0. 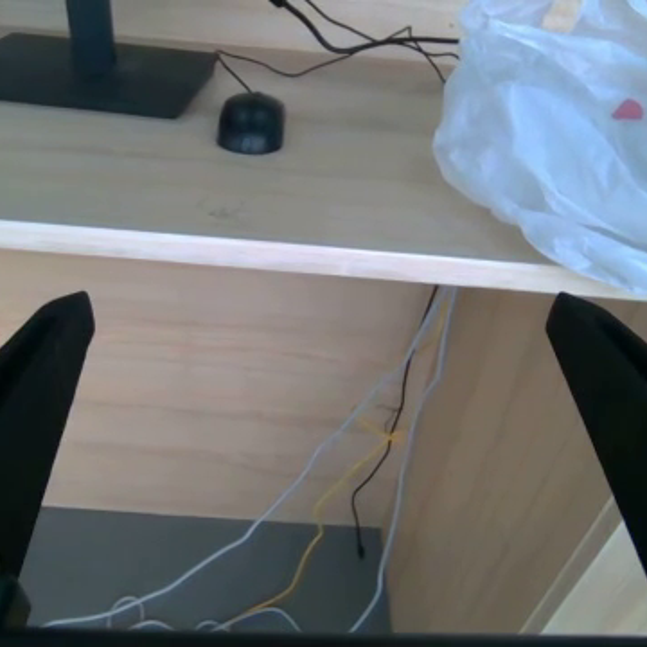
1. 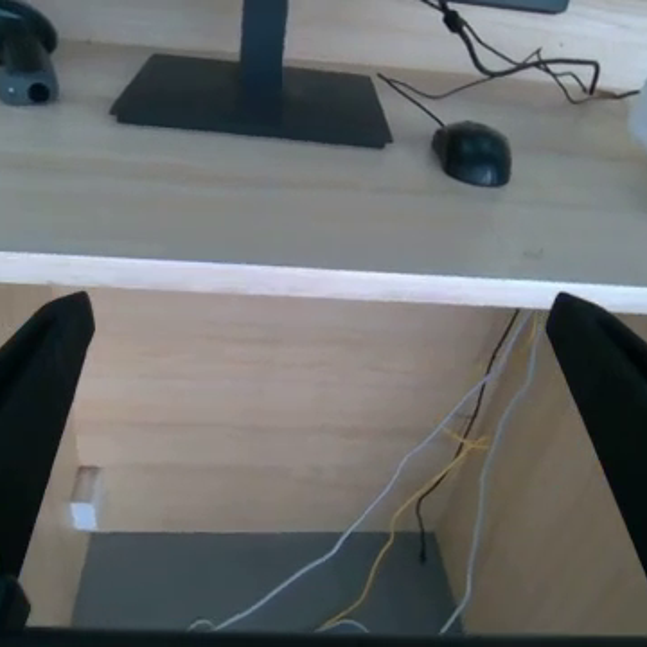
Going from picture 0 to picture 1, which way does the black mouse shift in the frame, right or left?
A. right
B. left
A
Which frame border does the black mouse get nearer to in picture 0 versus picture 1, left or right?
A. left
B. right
A
